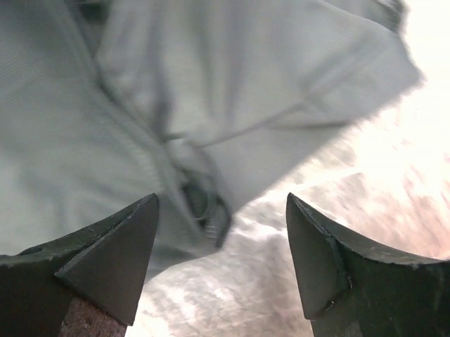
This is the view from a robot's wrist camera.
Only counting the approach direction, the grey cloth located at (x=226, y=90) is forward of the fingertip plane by 3.0 inches.
